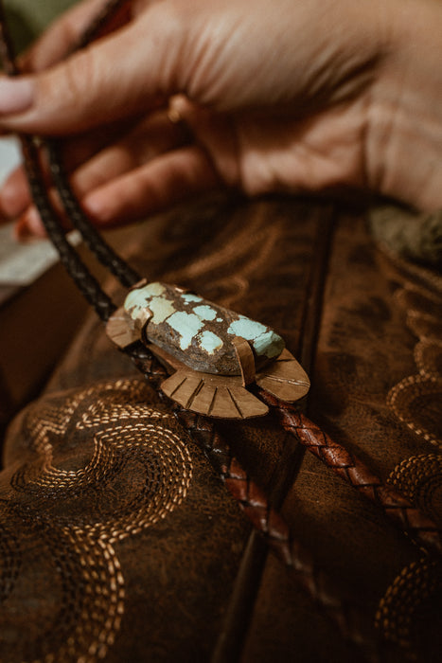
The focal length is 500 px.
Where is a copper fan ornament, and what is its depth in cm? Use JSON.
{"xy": [208, 351], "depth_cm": 12.1}
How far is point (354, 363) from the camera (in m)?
0.16
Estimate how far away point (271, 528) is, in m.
0.10
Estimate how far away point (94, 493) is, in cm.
12.2
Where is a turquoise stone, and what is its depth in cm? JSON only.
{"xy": [198, 330], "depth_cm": 12.4}
